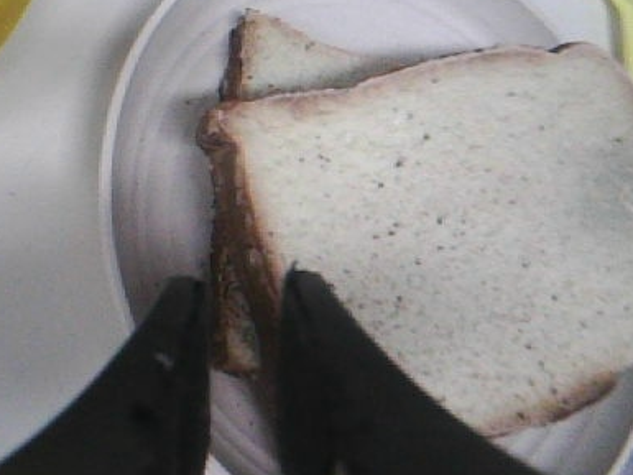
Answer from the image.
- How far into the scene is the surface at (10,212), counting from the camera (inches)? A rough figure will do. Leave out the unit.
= 8
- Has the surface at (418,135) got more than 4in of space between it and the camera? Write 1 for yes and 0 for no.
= 1
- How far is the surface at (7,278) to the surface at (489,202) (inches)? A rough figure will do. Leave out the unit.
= 5
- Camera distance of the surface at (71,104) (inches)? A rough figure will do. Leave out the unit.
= 9
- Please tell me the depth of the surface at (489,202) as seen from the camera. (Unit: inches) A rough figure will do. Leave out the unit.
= 9
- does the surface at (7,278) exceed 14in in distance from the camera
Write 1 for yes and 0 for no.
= 0
